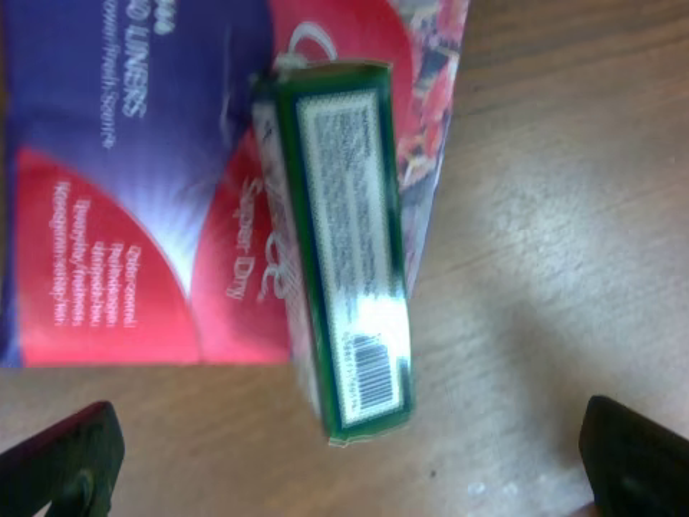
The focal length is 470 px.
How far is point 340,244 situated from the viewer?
10.7 cm

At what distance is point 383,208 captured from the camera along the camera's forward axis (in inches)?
4.21

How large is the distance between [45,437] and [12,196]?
0.221 feet

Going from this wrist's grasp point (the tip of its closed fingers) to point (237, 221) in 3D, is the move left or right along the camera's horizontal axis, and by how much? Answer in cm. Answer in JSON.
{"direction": "left", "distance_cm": 3.1}

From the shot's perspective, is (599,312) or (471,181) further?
(599,312)

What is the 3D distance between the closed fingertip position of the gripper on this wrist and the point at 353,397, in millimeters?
25

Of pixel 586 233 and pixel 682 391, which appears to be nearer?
pixel 586 233

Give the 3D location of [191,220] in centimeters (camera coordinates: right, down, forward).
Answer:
(-4.1, -1.0, 12.7)

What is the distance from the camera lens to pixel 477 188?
0.214 meters

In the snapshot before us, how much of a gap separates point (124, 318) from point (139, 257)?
0.063 ft

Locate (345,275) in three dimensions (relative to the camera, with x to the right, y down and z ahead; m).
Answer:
(0.000, 0.004, 0.109)

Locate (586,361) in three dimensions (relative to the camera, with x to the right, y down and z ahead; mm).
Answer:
(143, 61, 270)

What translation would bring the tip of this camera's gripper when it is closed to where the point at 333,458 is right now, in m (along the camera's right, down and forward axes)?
(-0.007, 0.070, 0.145)

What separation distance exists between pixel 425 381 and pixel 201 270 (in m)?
0.149

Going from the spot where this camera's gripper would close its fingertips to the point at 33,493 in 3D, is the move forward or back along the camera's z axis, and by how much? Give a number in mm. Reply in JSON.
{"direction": "back", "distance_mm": 24}

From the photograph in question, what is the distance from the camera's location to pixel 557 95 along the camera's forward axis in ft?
0.692

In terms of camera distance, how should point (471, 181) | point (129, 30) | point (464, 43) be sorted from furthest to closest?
point (471, 181)
point (464, 43)
point (129, 30)

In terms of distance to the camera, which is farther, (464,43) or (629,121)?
(629,121)

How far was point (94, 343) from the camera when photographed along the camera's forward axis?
13.3 centimetres

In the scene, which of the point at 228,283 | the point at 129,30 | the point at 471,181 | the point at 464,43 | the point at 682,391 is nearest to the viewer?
the point at 129,30

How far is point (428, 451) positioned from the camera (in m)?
0.257

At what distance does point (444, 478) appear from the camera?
268mm

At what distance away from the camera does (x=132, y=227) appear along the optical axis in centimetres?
12.4

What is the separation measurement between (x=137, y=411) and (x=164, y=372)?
21mm

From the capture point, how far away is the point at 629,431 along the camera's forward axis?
0.258ft

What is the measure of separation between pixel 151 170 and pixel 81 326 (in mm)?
49

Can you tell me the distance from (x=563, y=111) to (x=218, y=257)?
0.174m
